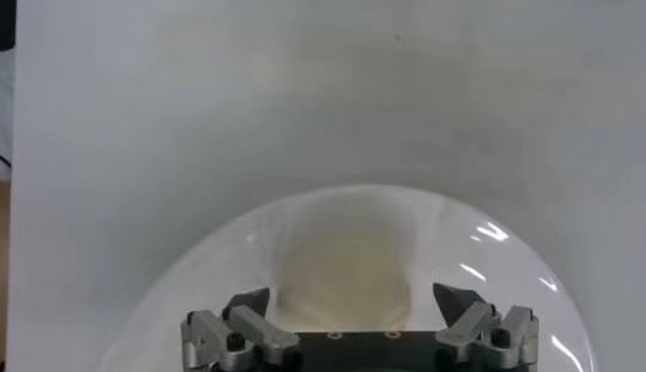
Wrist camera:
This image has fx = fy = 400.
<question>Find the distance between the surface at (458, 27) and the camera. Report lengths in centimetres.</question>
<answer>It's 26.5 cm away.</answer>
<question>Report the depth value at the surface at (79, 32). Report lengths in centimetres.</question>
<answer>Its depth is about 23.5 cm.</answer>
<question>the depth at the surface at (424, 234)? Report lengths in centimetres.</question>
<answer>It's about 24.2 cm away.</answer>
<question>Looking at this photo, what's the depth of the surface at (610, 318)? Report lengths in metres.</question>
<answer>Close to 0.276 m.</answer>
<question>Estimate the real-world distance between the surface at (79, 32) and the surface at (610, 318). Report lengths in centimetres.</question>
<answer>About 39.3 cm, straight-line.</answer>
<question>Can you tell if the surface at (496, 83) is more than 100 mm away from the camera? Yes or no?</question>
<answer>yes</answer>
